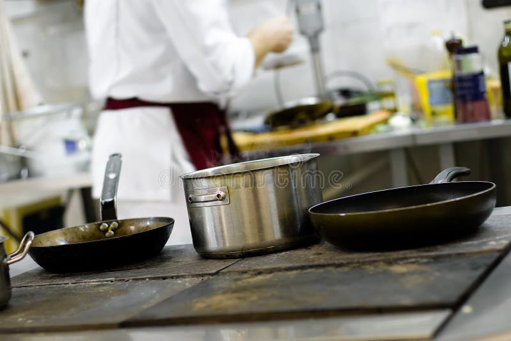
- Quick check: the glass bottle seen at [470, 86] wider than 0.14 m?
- no
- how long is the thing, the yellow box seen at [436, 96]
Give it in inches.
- 6.1 in
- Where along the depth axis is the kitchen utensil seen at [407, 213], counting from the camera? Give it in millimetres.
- 1500 mm
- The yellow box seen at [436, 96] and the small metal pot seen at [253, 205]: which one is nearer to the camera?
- the small metal pot
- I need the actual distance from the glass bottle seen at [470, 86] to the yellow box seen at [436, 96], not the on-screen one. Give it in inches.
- 8.8 in
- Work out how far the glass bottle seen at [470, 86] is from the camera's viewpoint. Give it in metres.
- 2.700 m
